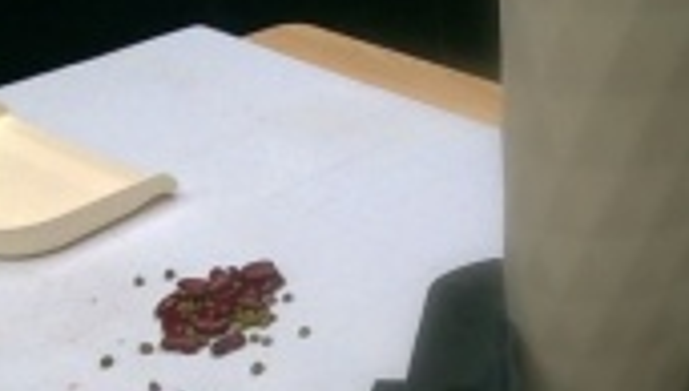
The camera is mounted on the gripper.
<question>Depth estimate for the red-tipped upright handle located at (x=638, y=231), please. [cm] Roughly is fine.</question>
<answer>8</answer>
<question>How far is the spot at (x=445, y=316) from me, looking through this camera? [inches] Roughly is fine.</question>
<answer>4</answer>
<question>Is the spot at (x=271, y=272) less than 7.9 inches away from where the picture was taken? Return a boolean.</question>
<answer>False</answer>
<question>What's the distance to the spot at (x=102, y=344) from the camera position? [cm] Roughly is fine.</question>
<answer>41</answer>
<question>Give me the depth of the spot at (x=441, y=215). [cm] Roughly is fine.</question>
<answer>49</answer>
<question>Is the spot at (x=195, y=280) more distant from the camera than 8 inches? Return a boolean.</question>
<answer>True</answer>
